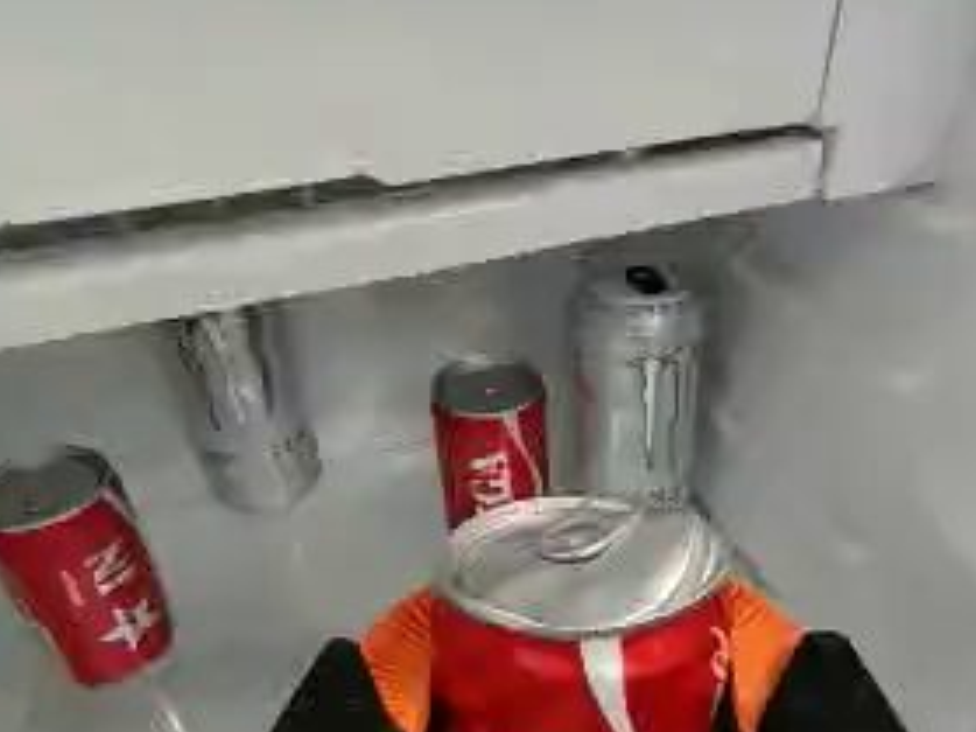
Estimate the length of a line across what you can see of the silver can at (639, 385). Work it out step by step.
Real size ≈ 5.5 cm
Edges: (578, 385), (697, 385)
Size in pixels = 697 − 578 = 119 px
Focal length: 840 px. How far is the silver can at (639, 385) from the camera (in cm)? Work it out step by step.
Depth = focal length × real size / size in pixels = 840 × 5.5 / 119 = 38.8 cm
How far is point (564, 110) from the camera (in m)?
0.20
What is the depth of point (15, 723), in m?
0.38
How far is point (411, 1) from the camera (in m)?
0.17
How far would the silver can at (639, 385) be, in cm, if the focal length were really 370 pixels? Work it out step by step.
Depth = focal length × real size / size in pixels = 370 × 5.5 / 119 = 17.1 cm
